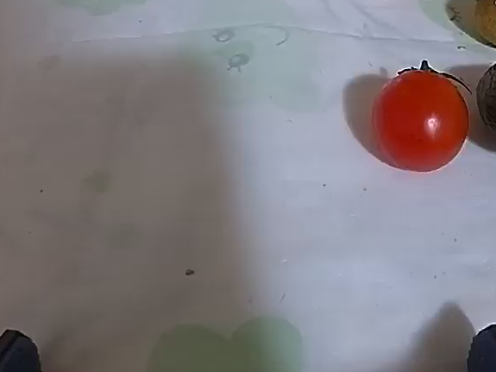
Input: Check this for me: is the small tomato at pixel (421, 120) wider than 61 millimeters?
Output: nope
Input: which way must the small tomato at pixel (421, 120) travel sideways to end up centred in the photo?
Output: left
